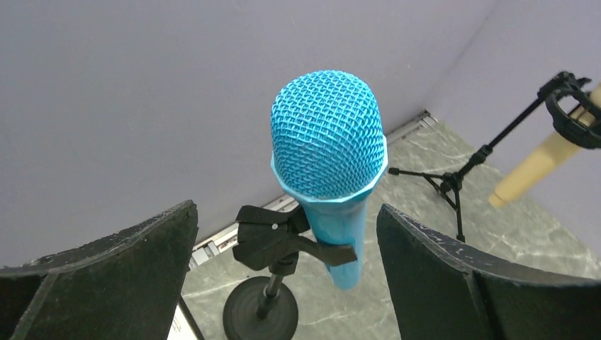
- If depth is the z coordinate along the optical axis, pointing away from the lens, is the depth of the beige mic higher than that of the blue microphone?
- yes
- Swinging the camera to the left, is the beige mic lost from view later or earlier than the middle of the current shot?
- earlier
- If only the right half of the picture were kept, would the beige mic be cropped out?
- no
